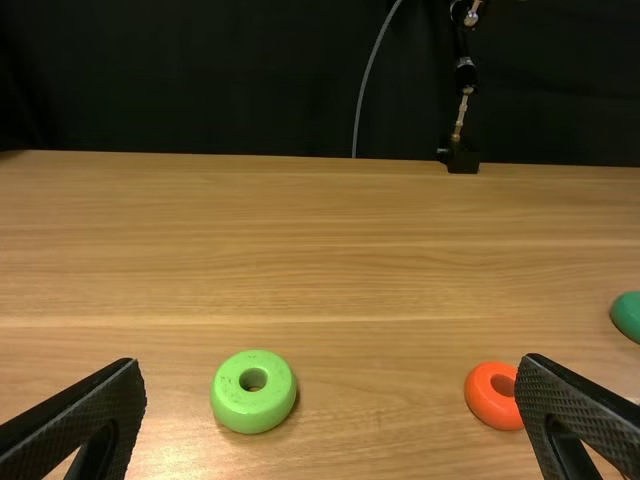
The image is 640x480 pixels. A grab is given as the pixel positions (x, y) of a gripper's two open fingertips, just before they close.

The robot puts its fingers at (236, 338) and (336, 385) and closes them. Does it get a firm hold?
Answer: No

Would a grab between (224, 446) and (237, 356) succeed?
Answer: Yes

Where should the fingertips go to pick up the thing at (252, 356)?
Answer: [[194, 404], [311, 390]]

